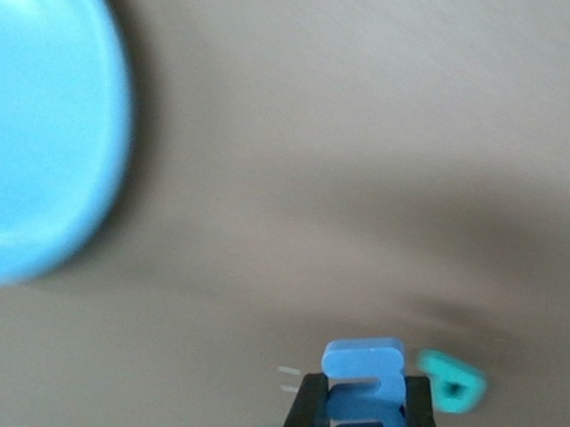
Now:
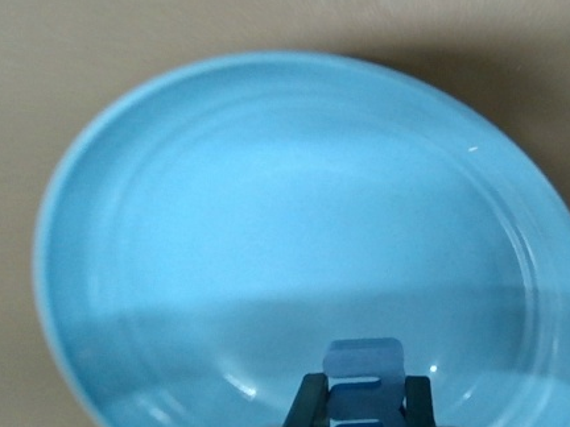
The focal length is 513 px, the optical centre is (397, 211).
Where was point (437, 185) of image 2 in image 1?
[67, 13]
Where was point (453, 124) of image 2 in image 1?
out of view
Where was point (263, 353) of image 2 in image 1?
out of view
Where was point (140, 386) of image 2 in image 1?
out of view
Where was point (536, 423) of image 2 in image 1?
[80, 212]
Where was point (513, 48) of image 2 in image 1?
out of view
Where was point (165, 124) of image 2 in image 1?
out of view
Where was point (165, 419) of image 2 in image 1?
out of view
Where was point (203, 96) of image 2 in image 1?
out of view
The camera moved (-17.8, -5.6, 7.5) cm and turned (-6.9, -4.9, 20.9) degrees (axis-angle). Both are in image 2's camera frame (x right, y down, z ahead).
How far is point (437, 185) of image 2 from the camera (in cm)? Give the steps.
Match in image 1: (67, 13)
Lens distortion: small
Corrected for the turn = (67, 13) rotated by (6.9, 4.9, -20.9) degrees = (56, 77)
Disparity in x = 56 - 437 = -381 px
Pixels from centre = 56 - 397 = -341 px
Depth = (focal length * move right - pixels from centre * move ahead) / disparity = (513 * (-17.8) - (-341) * 7.5) / (-381) = (-9131.4 - (-2557.5)) / (-381) = -6573.9 / (-381) = 17.3 cm
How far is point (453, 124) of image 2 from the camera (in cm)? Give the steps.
Match in image 1: out of view, so can't triangulate
Depth by eye ~ 15.1 cm
